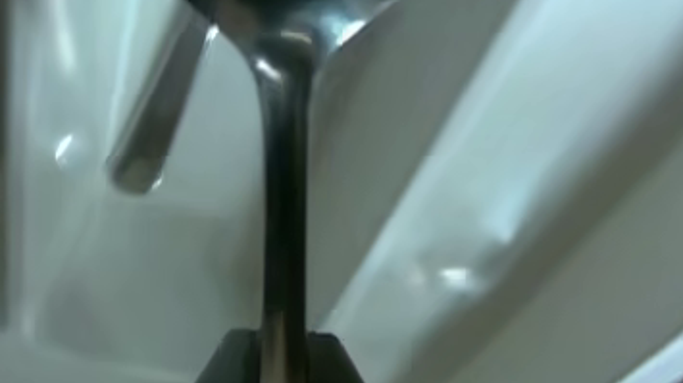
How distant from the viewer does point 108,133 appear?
21.5 cm

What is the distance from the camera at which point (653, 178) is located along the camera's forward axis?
0.226 m

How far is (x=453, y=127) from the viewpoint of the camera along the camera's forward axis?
8.26 inches

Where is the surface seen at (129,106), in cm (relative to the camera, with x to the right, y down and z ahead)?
(-7.4, -2.9, 20.8)

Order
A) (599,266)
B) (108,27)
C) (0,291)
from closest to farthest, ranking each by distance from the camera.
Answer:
(108,27), (0,291), (599,266)

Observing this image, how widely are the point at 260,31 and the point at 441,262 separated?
0.206 meters

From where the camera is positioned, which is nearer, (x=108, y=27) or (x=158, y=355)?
(x=108, y=27)

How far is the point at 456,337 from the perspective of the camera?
292mm

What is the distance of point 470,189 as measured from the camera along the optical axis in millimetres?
232

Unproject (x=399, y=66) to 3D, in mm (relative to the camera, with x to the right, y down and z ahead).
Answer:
(17, -38, 191)

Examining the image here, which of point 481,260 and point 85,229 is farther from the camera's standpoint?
point 481,260

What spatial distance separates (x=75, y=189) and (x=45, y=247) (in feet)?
0.075

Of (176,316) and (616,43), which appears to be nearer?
(616,43)

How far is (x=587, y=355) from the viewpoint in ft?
0.819

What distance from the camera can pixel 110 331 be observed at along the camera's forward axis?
0.778 feet

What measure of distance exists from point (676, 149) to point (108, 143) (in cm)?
19.5

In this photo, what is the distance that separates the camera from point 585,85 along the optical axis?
200mm

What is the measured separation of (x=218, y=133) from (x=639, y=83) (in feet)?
0.448

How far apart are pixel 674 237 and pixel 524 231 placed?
4.9cm

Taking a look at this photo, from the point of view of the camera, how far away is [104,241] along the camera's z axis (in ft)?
0.788

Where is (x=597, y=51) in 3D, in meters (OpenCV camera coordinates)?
(0.076, -0.042, 0.192)

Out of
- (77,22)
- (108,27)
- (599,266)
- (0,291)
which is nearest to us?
(77,22)

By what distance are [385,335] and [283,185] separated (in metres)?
0.234
